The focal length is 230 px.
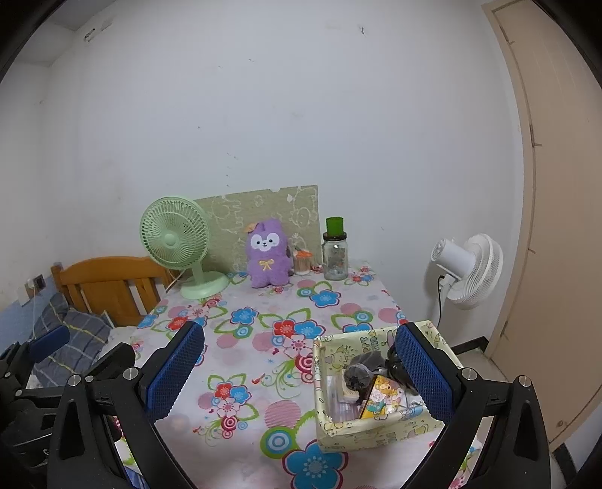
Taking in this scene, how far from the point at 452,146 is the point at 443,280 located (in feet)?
1.729

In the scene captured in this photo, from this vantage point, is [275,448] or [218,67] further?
[218,67]

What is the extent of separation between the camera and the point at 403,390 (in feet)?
0.872

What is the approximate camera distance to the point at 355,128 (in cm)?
68.0

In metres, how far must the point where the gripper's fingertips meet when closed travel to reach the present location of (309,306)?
0.472

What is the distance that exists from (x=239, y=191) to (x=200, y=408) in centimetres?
65.3

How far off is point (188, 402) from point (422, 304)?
3.192 ft

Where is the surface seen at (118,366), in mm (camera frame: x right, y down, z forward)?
(-109, 65, 97)

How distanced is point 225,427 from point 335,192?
2.378 feet

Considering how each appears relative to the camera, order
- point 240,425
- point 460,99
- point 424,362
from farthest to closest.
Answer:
1. point 460,99
2. point 240,425
3. point 424,362

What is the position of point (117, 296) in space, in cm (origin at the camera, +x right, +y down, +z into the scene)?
(-85.2, 18.2, 83.6)

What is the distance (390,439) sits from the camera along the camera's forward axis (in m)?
0.210

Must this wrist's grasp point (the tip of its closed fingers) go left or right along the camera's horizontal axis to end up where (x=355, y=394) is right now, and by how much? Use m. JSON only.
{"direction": "right", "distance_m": 0.077}

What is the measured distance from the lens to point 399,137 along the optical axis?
2.257 ft

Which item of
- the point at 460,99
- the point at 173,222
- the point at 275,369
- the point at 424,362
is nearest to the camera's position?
the point at 424,362

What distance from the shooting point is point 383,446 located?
8.64 inches

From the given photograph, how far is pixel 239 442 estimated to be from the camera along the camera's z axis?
252 mm

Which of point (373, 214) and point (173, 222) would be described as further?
point (373, 214)

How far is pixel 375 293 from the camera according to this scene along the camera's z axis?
2.005 ft

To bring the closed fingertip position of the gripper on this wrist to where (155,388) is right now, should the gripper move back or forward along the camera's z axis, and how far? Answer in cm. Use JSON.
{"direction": "back", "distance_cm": 6.8}

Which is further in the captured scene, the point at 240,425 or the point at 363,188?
the point at 363,188

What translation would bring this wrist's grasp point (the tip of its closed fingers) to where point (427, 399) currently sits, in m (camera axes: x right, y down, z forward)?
(0.052, 0.022, -0.058)

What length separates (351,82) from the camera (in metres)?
0.615

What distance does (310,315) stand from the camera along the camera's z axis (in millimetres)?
553

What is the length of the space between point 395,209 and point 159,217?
0.772 metres

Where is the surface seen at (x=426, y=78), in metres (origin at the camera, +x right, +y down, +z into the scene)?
(0.495, -0.695, 0.590)

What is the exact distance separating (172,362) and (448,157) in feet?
3.263
